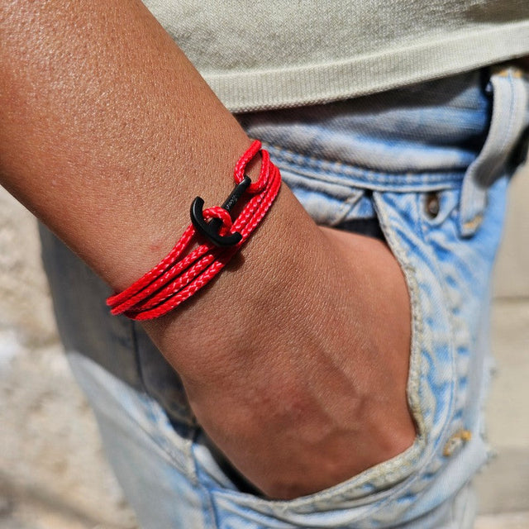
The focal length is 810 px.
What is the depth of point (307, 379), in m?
0.26
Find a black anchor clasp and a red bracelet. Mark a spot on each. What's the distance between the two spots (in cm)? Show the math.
Black anchor clasp: at (217, 222), depth ≈ 23.4 cm
Red bracelet: at (209, 252), depth ≈ 23.7 cm
Difference in the image plane ≈ 0.9 cm
Depth difference = 23.7 − 23.4 = 0.3 cm
Distance = √(difference in the image plane² + depth difference²) = √(0.9² + 0.3²) = 0.9 cm
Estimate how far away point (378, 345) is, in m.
0.27
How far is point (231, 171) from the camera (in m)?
0.24
